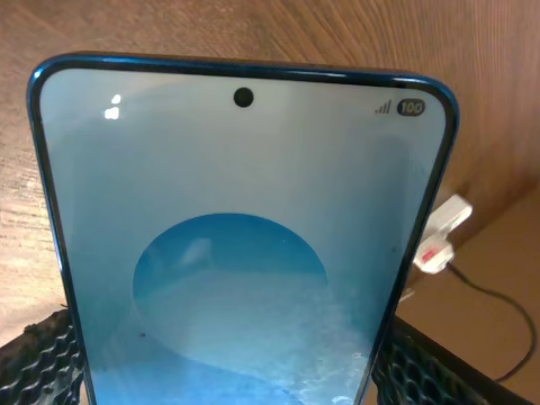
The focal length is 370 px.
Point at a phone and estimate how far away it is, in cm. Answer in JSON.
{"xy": [241, 174], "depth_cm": 7.2}
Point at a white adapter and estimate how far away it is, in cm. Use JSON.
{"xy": [435, 253], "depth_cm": 48.7}
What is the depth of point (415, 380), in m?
0.077
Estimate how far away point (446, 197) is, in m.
0.493
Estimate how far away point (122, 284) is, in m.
0.083
